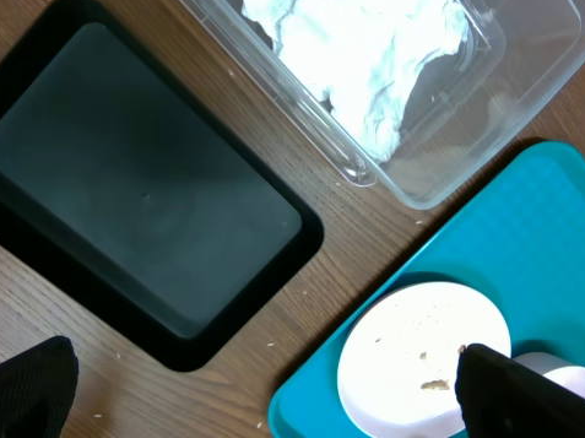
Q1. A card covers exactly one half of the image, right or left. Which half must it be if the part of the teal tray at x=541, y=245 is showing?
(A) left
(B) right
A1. A

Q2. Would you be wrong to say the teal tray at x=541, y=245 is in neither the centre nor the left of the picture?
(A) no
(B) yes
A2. A

